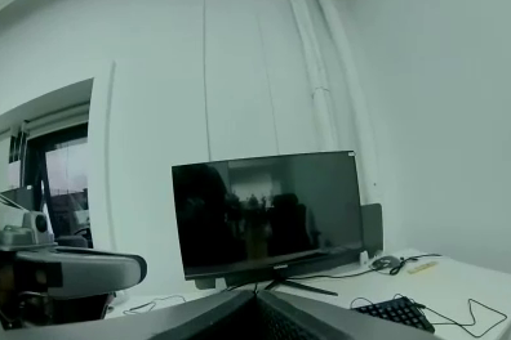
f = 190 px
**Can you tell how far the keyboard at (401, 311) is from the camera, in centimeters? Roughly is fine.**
37

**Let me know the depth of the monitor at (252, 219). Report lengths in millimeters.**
612

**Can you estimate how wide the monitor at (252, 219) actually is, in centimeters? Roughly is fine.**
38

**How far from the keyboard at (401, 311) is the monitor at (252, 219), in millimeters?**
487

